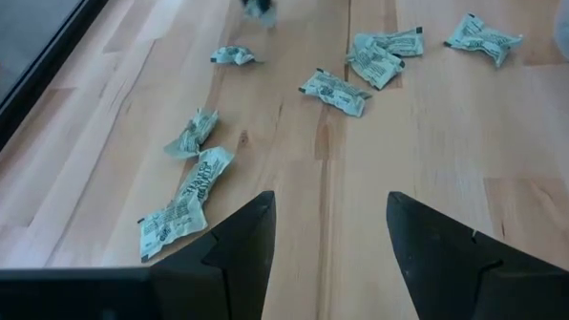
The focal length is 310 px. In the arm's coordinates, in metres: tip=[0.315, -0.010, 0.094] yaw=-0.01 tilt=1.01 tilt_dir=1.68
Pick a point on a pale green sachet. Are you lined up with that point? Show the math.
Pale green sachet: pixel (474, 37)
Spot straight below the gripper: (351, 275)
Error right in the picture ~ 0.115 m
Error up in the picture ~ 0.167 m
Picture right, in the arm's axes = (cos(yaw), sin(yaw)) = (cos(-0.01), sin(-0.01)) = (1.000, -0.010)
Picture up, in the arm's axes = (-sin(yaw), cos(yaw)) = (0.010, 1.000)
Move = error right * picture right + error up * picture up = 0.115 * (1.000, -0.010) + 0.167 * (0.010, 1.000) = (0.117, 0.166) m
Target = tip + move = (0.315, -0.010) + (0.117, 0.166) = (0.432, 0.156) m
Length of the move = sqrt(0.117**2 + 0.166**2) = 0.203 m
Lined up (within 0.02 m)? 0.203 >= 0.02, so no
